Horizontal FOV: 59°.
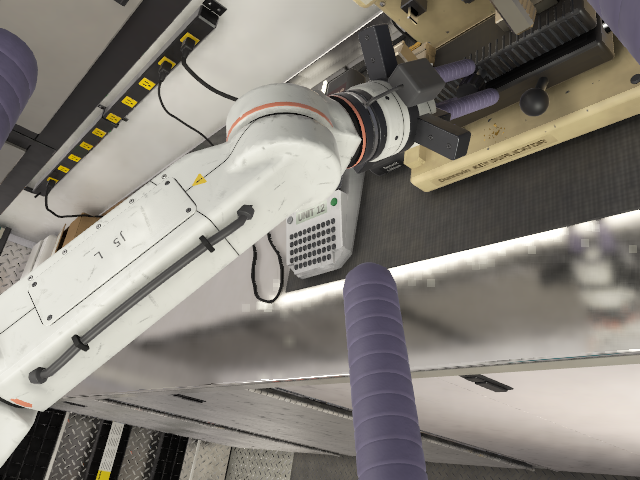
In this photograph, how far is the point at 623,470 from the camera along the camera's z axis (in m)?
1.256

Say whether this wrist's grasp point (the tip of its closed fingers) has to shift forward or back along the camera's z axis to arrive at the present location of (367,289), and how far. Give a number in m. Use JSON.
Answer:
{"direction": "forward", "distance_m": 0.030}

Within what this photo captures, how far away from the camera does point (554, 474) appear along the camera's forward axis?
59.46 inches

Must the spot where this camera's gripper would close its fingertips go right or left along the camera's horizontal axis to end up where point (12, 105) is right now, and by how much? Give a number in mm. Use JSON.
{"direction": "left", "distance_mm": 56}

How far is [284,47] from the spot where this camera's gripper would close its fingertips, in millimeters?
976

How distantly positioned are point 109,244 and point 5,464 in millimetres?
2098

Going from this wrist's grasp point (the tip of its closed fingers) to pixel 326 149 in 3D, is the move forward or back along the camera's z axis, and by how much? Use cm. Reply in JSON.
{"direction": "forward", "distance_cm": 27.1}

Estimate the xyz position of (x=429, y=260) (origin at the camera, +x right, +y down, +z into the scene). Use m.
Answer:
(0.135, 0.025, 0.696)

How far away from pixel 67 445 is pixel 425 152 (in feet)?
6.951

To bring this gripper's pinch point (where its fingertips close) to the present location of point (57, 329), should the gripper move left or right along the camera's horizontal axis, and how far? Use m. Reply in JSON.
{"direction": "left", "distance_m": 0.173}

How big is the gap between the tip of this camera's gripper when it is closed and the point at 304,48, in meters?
0.967

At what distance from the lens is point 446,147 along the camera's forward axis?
0.473 meters

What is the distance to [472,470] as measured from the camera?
1.698 meters

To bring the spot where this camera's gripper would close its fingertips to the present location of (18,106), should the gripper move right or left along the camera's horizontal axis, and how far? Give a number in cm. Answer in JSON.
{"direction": "left", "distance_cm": 5.6}

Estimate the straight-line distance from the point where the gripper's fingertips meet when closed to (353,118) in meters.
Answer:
0.326

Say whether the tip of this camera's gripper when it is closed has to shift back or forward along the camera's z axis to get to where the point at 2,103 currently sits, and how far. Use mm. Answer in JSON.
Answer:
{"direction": "back", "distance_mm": 30}

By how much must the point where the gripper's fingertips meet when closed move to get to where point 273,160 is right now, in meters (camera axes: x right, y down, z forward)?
(-0.029, -0.023, 0.267)

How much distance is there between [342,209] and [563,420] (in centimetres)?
45.0

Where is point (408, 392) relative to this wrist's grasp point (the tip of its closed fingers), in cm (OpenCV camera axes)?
(2.7, 7.3, 1.0)

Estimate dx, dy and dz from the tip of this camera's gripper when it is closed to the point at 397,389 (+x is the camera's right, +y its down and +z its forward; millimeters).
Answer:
(24, 72, 9)
